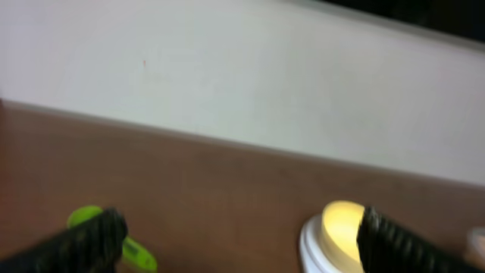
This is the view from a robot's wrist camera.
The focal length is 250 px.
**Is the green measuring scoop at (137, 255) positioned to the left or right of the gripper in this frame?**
left

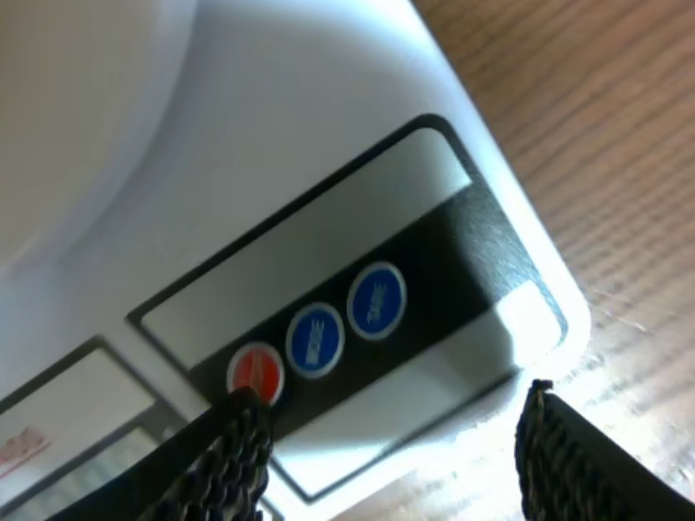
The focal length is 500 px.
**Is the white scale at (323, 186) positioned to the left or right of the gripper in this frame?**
left

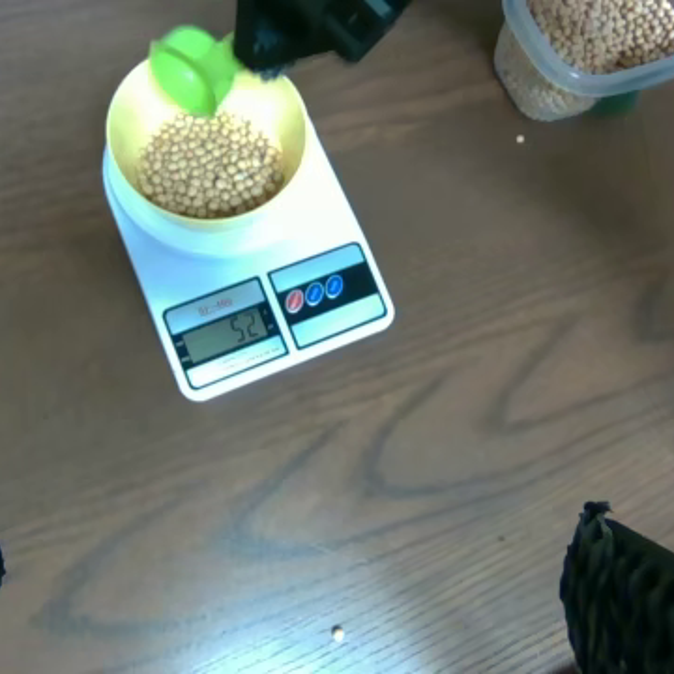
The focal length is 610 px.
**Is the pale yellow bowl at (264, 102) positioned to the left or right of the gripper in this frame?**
left

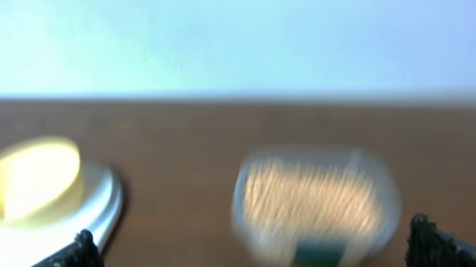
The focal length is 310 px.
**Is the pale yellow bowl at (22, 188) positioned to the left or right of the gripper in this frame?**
left

